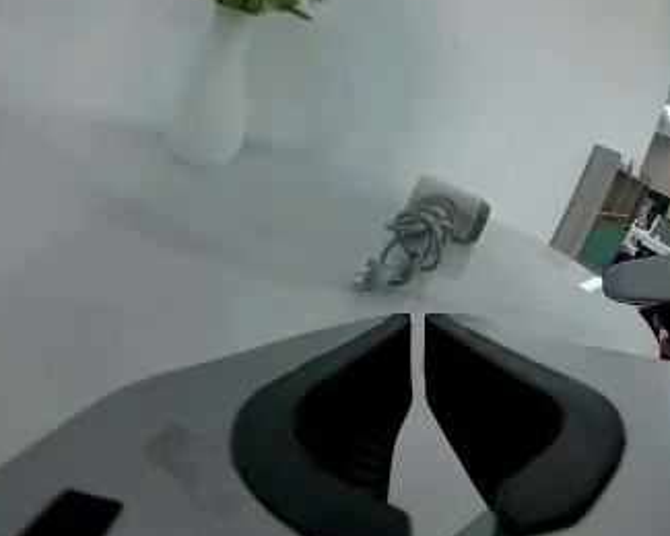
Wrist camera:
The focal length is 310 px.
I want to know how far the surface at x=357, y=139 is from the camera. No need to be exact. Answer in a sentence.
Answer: The distance from the camera to the surface at x=357, y=139 is 22in.
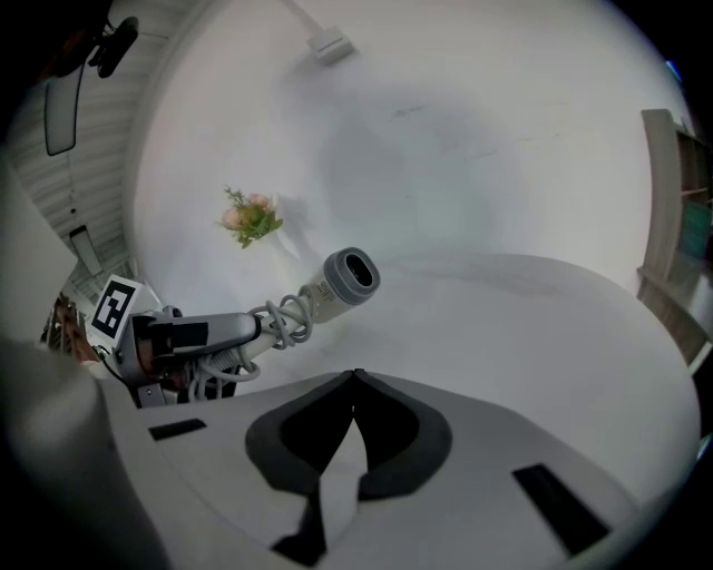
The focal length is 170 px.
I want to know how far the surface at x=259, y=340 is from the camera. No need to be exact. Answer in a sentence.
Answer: The distance from the camera to the surface at x=259, y=340 is 6in.
